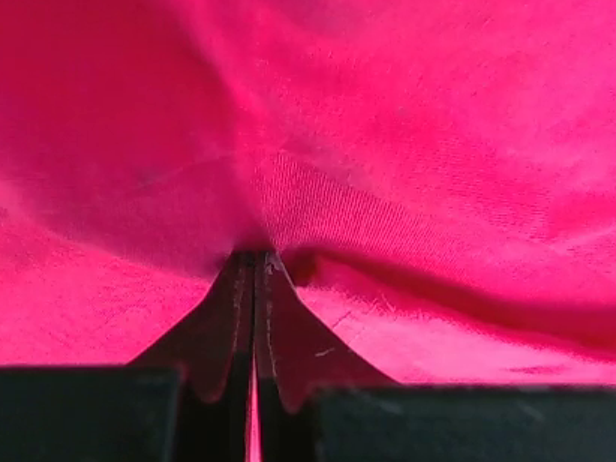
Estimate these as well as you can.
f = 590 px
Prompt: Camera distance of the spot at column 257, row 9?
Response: 10.0cm

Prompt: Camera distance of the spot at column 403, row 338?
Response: 16.4cm

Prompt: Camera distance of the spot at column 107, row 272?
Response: 14.4cm

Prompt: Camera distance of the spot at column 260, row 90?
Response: 11.1cm

